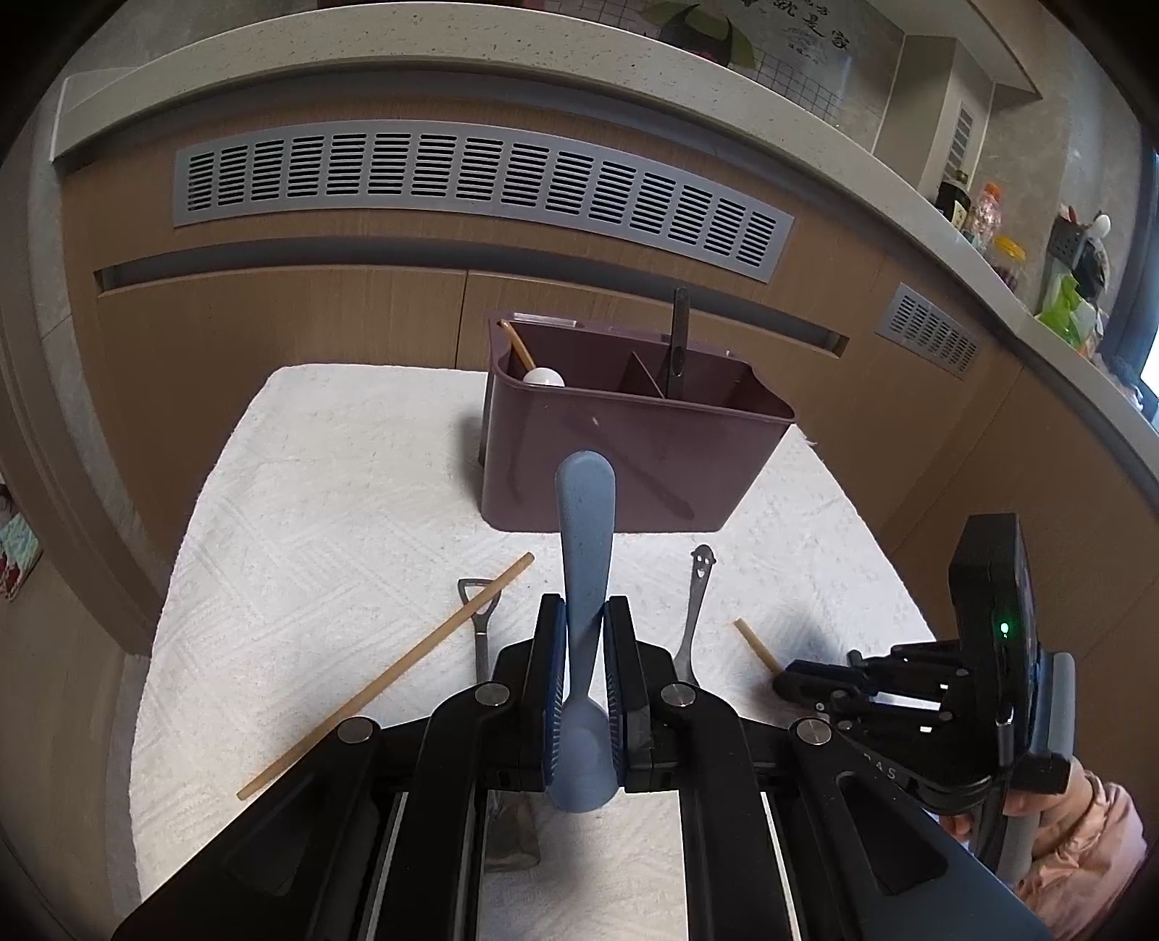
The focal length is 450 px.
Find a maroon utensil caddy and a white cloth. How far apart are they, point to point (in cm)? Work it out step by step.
Maroon utensil caddy: at (686, 459), depth ≈ 25.5 cm
White cloth: at (335, 527), depth ≈ 23.5 cm
Offset in the image plane ≈ 21.1 cm
Depth offset = 25.5 − 23.5 = 2.0 cm
Straight-line distance = √(offset in the image plane² + depth offset²) = √(21.1² + 2.0²) = 21.2 cm
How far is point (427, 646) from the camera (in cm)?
20.2
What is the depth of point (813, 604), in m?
0.285
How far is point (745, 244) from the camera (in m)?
0.362
